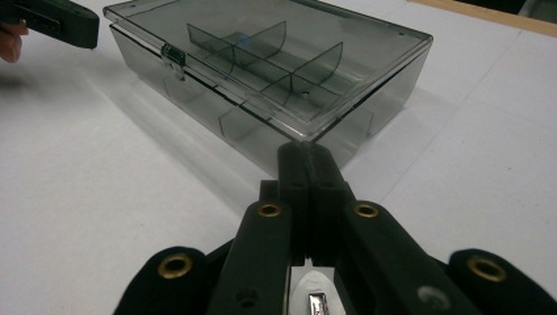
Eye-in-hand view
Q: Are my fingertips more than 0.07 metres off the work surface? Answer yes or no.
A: no
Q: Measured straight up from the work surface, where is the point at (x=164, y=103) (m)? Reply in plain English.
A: Relative to the work surface, the height of the point at (x=164, y=103) is 0.000 metres.
